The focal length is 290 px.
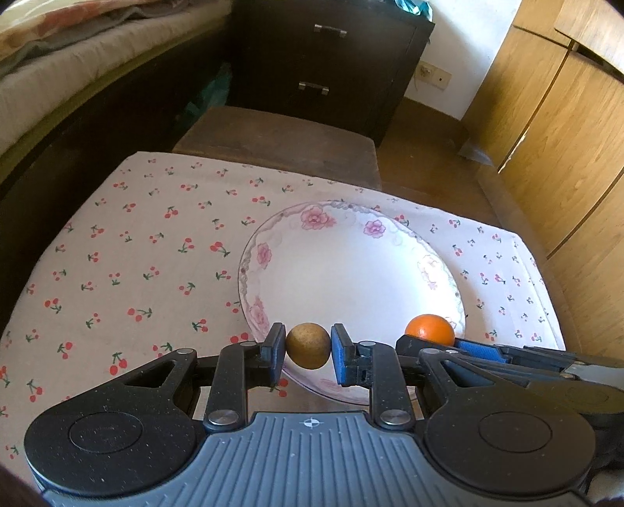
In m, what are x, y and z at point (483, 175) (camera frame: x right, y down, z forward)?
(0.708, -0.367, 1.013)

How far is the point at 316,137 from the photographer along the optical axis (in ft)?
1.348

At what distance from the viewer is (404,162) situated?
0.961 meters

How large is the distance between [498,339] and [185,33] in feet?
2.343

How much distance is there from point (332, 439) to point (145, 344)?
6.85 inches

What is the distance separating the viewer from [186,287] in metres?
0.216

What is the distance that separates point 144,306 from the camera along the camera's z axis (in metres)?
0.194

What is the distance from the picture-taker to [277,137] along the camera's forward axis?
38.6cm

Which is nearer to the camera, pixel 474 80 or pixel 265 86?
pixel 265 86

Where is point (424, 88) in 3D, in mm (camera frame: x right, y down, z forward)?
(516, -799, 1077)

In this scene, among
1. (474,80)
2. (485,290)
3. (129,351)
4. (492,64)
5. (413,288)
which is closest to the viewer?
(129,351)

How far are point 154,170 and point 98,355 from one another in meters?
0.222

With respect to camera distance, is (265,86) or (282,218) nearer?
(282,218)

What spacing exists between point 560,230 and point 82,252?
3.345 feet

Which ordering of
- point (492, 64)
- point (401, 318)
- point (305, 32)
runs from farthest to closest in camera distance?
1. point (492, 64)
2. point (305, 32)
3. point (401, 318)

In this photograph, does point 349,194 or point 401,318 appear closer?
point 401,318

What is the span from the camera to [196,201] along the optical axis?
278mm

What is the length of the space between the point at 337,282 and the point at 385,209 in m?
0.130

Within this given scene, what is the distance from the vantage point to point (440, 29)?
0.843m

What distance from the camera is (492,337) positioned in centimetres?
25.5

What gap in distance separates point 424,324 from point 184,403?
6.19 inches

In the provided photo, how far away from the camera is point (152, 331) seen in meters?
0.185

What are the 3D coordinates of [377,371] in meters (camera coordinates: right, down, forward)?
(0.020, 0.033, 0.084)
